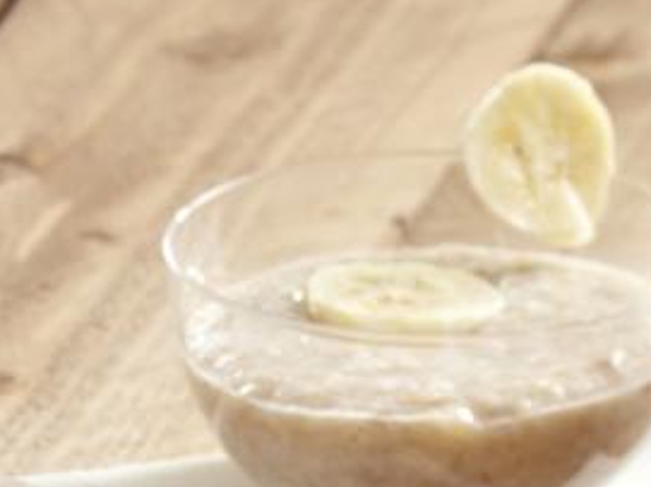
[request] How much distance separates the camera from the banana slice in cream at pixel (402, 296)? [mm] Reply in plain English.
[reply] The banana slice in cream at pixel (402, 296) sits about 699 mm away.
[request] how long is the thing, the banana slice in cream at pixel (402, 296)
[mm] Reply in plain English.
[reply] 31 mm, roughly.
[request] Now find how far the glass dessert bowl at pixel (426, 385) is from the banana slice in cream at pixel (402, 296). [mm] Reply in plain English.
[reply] approx 27 mm
